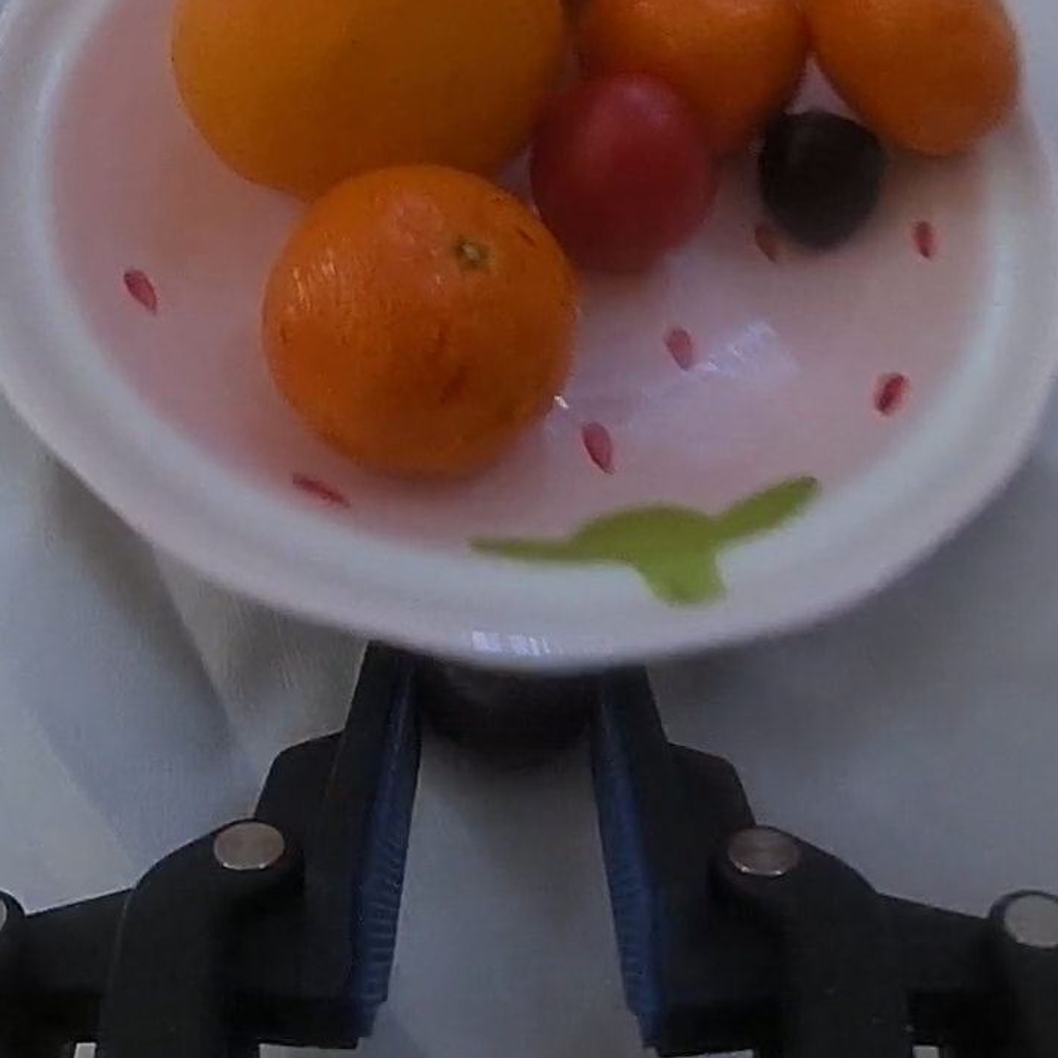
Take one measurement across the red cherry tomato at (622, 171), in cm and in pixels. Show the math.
Actual span ~ 3.0 cm
Edge pixels: (566, 91), (675, 247)
Apparent span = sqrt((675 - 566)**2 + (247 - 91)**2) = 190 px
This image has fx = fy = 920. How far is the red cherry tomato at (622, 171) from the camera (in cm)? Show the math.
Depth = focal length * actual span / apparent span = 920 * 3.0 / 190 = 14.5 cm
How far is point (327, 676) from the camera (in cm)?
12.4
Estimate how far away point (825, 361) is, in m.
0.15
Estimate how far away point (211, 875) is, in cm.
7.3
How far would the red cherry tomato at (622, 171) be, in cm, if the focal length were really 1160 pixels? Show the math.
Depth = focal length * actual span / apparent span = 1160 * 3.0 / 190 = 18.3 cm
